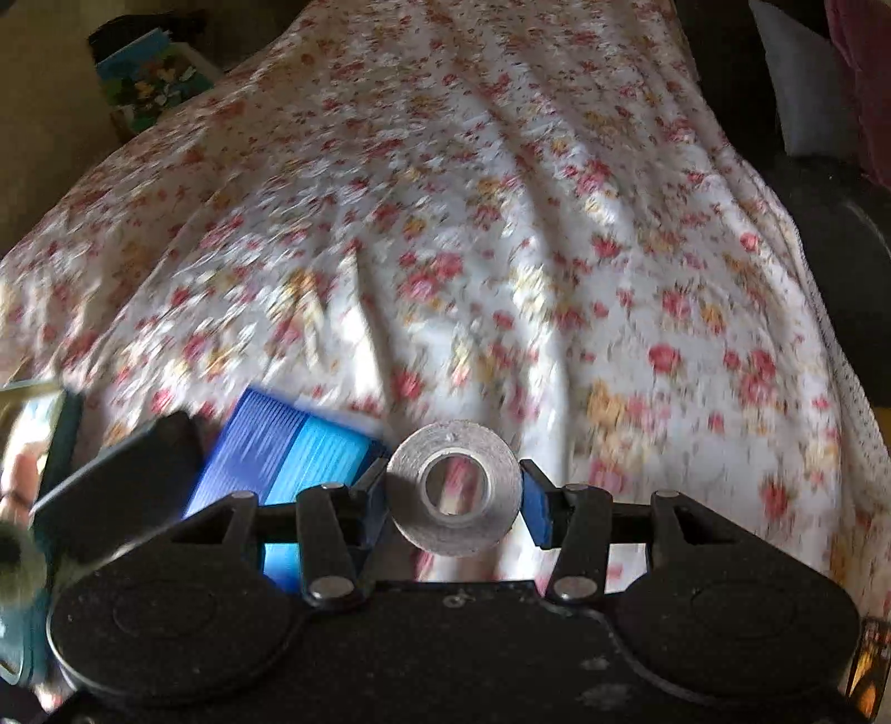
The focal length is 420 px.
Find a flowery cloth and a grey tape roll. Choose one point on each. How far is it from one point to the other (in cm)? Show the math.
Flowery cloth: pixel (499, 214), depth ~ 34.7 cm
Grey tape roll: pixel (444, 534), depth ~ 11.8 cm
Gap in the image plane ~ 18.8 cm
Depth gap = 34.7 - 11.8 = 22.9 cm
Distance = sqrt(gap in the image plane**2 + depth gap**2) = sqrt(18.8**2 + 22.9**2) = 29.6 cm
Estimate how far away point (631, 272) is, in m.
0.296
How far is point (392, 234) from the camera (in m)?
0.340
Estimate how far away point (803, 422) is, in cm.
21.3
